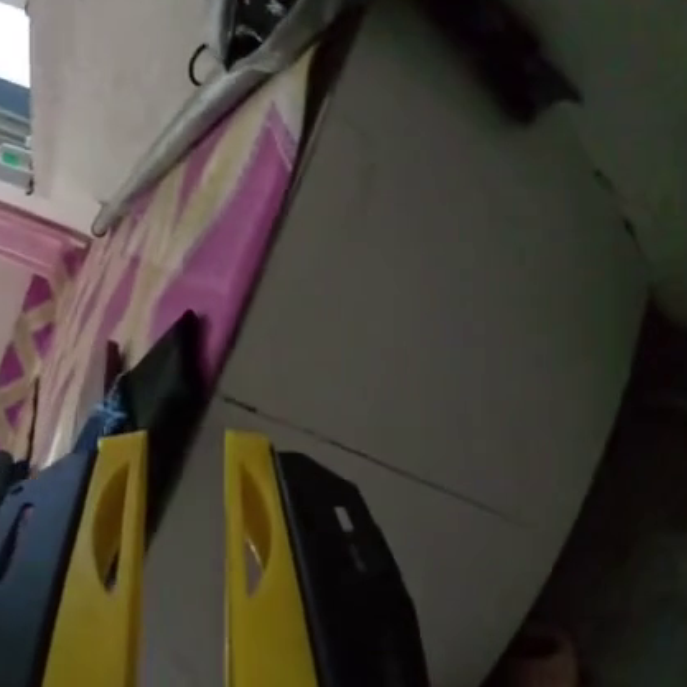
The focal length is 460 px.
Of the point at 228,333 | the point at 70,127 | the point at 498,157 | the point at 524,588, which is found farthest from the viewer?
the point at 70,127

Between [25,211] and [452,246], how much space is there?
1.83 metres

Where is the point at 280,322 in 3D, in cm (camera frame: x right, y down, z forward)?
(-3.5, -1.2, 26.7)

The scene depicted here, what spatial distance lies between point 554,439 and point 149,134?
0.74 meters

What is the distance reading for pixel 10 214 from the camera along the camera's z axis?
1529mm

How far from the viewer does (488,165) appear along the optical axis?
35.8 cm

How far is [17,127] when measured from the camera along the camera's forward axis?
3.780 feet

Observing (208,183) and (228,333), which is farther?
(208,183)

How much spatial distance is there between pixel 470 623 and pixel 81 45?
84.9 cm

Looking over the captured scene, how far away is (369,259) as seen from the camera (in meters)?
0.30

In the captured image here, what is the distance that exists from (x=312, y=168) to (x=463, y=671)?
1.794ft

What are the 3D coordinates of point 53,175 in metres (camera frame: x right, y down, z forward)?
(-0.710, -0.476, 1.031)

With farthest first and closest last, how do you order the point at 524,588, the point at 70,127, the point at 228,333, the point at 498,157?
the point at 70,127 → the point at 524,588 → the point at 498,157 → the point at 228,333

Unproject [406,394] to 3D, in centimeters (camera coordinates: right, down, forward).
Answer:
(4.4, 3.4, 33.1)

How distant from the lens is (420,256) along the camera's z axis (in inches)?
12.71

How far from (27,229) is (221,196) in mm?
1722

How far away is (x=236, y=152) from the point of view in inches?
13.75

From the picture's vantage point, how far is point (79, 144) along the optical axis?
32.21 inches

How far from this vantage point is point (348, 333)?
294mm

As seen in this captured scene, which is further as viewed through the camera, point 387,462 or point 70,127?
point 70,127

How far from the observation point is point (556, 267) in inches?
16.93

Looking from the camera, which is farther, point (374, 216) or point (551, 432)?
point (551, 432)

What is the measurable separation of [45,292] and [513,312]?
213.8cm
